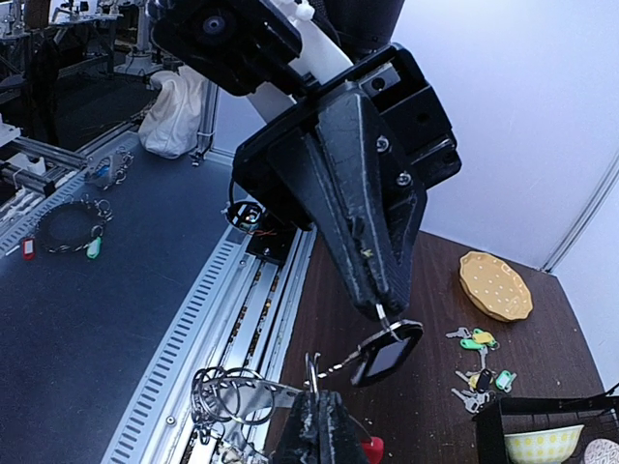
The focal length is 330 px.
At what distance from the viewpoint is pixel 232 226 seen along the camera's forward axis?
0.580m

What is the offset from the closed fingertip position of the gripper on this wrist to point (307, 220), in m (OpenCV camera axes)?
(-0.006, -0.059, 0.093)

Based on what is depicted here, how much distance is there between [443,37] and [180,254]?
0.644m

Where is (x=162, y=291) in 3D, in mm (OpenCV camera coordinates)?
(-219, 90, 434)

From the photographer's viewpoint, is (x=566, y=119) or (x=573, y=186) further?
(x=573, y=186)

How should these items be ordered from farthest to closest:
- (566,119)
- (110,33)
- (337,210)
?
(110,33)
(566,119)
(337,210)

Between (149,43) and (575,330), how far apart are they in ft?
5.430

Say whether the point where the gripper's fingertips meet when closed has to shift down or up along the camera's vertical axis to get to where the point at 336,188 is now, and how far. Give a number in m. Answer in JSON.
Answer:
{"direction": "up", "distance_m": 0.068}

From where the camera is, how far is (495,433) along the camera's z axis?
1.027 ft

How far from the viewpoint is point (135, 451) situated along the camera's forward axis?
25.9 cm

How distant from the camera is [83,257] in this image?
1.408ft

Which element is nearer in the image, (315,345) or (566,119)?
(315,345)

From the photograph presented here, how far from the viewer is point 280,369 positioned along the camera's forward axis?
0.397 metres

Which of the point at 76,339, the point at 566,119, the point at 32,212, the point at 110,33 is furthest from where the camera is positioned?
the point at 110,33

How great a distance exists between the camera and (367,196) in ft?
0.336

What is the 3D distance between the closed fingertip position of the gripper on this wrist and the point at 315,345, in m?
0.364

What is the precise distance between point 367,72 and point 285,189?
6.9 cm

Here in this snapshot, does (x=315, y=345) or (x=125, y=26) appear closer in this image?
(x=315, y=345)

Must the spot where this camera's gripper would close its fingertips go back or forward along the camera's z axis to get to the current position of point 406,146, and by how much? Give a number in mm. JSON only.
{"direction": "forward", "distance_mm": 54}

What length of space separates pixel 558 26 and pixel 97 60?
4.358 meters

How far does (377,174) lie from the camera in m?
0.110

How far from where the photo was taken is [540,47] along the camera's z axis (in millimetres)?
508

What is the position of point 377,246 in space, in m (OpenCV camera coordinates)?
(0.019, 0.005, 0.096)

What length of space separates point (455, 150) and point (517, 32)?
0.627 m

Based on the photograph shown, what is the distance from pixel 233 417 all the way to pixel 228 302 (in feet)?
0.564

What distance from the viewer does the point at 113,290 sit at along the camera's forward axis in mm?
407

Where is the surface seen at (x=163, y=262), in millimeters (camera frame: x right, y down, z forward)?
(-234, 52, 475)
